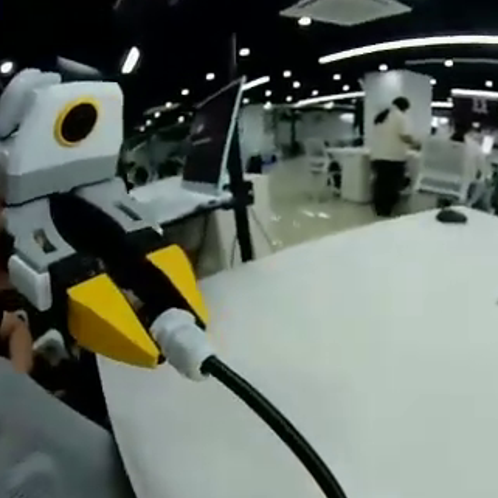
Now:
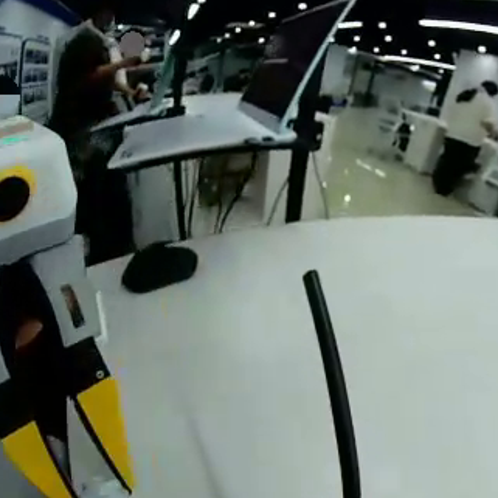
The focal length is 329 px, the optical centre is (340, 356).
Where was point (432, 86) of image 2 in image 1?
[350, 117]
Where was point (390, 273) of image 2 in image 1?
[327, 273]
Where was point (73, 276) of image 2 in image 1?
moved
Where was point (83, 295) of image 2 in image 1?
moved
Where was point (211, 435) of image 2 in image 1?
[217, 391]
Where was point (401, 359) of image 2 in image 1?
[343, 319]
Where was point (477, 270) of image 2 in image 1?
[400, 253]
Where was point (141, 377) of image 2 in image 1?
[161, 375]
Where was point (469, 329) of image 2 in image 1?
[396, 290]
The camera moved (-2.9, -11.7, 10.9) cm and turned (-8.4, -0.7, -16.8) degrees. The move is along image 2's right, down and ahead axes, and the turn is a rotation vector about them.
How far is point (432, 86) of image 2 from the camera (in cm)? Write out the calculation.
Same point in image 1: (350, 117)
Lens distortion: too large to triangulate
Depth ≈ 393.4 cm
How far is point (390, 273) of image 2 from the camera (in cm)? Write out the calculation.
Same point in image 1: (327, 273)
Lens distortion: small
Corrected for the turn = (327, 273) rotated by (8.4, 0.7, 16.8) degrees = (363, 220)
Parallax in y = 220 - 273 = -53 px
Pixels from centre = 220 - 356 = -136 px
Depth = (focal length · move down - pixels from centre · move ahead) / parallax = (329 · (-11.7) - (-136) · 10.9) / (-53) = (-3849.3 - (-1482.4)) / (-53) = -2366.9 / (-53) = 44.7 cm
